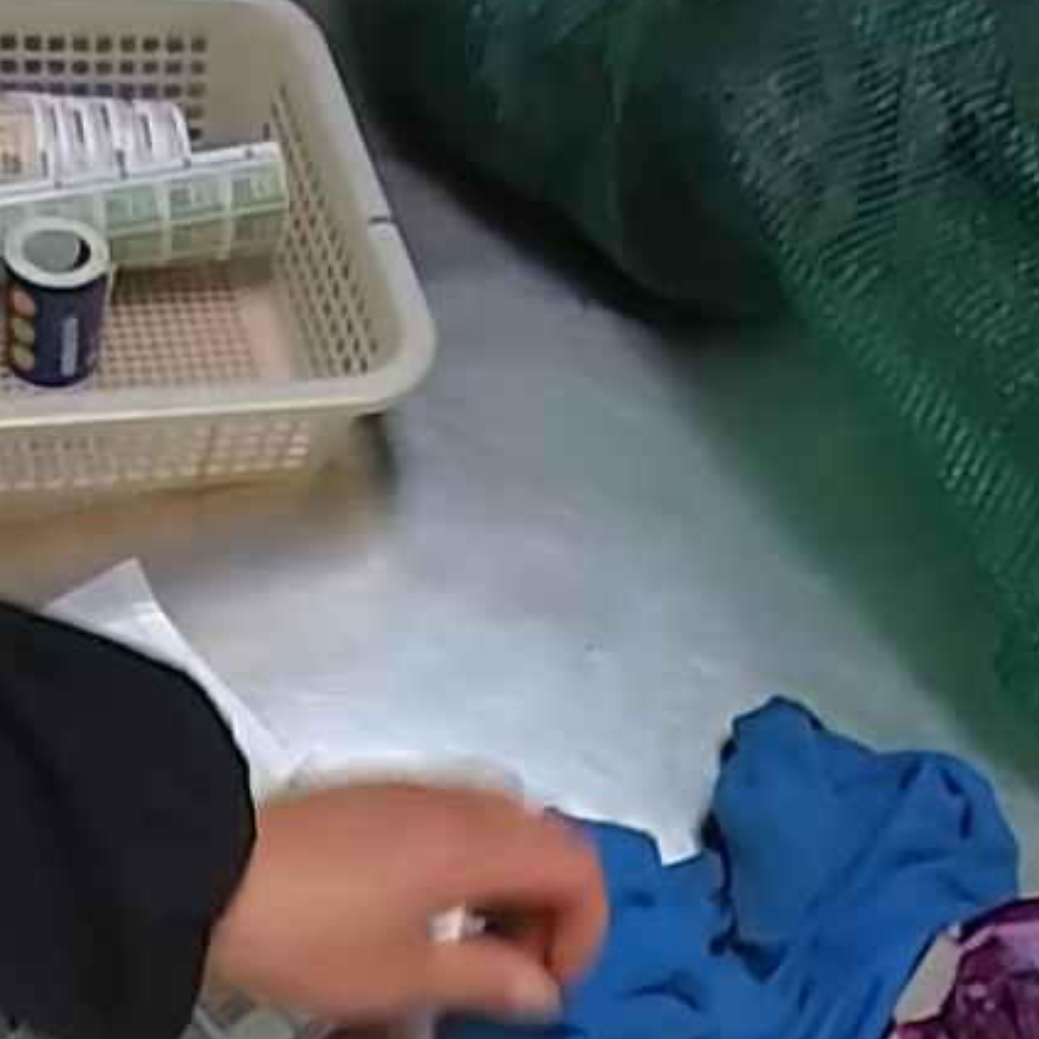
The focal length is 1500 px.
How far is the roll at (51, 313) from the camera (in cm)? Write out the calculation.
Endpoints: (56, 216), (56, 390)
Actual size ≈ 7.7 cm
Size in the image = 390 - 216 = 174 px
Distance = focal length · actual size / size in the image = 1500 · 7.7 / 174 = 66.4 cm
